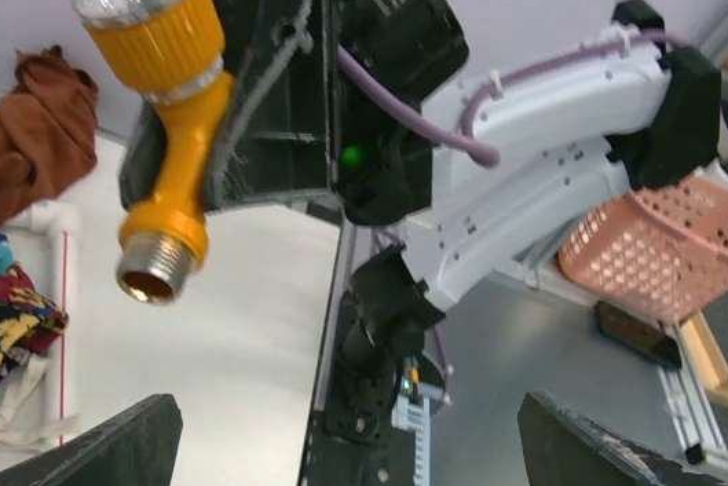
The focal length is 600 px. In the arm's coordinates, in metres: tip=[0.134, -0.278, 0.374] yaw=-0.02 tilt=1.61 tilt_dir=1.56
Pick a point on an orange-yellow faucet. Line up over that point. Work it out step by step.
Orange-yellow faucet: at (158, 33)
Spot straight below the gripper: below the picture
Gap right in the picture ≈ -0.070 m
Gap up in the picture ≈ 0.096 m
Picture right, in the arm's axes = (cos(yaw), sin(yaw)) = (cos(-0.02), sin(-0.02)) = (1.000, -0.020)
Picture up, in the arm's axes = (-sin(yaw), cos(yaw)) = (0.020, 1.000)
Move = gap right × picture right + gap up × picture up = -0.070 × (1.000, -0.020) + 0.096 × (0.020, 1.000) = (-0.068, 0.097) m
Target = tip + move = (0.134, -0.278) + (-0.068, 0.097) = (0.066, -0.181) m
Distance to move = √((-0.068)² + 0.097²) = 0.118 m
Lined up already (within 0.02 m)? 0.118 ≥ 0.02, so no
